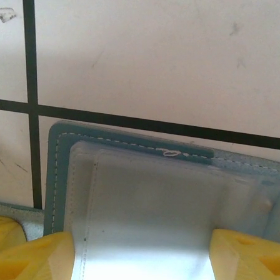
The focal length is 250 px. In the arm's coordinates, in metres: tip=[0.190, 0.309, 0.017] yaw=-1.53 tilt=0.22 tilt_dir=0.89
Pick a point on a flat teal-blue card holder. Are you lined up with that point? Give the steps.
Flat teal-blue card holder: at (62, 162)
Going straight down, the gripper lands at: (142, 243)
Offset right in the picture ≈ -0.030 m
Offset up in the picture ≈ 0.030 m
Picture right, in the arm's axes = (cos(yaw), sin(yaw)) = (cos(-1.53), sin(-1.53)) = (0.041, -0.999)
Picture up, in the arm's axes = (-sin(yaw), cos(yaw)) = (0.999, 0.041)
Move = offset right × picture right + offset up × picture up = -0.030 × (0.041, -0.999) + 0.030 × (0.999, 0.041) = (0.029, 0.031) m
New position = tip + move = (0.190, 0.309) + (0.029, 0.031) = (0.219, 0.340) m
Distance to move = √(0.029² + 0.031²) = 0.042 m
Lined up (within 0.02 m)? 0.042 ≥ 0.02, so no
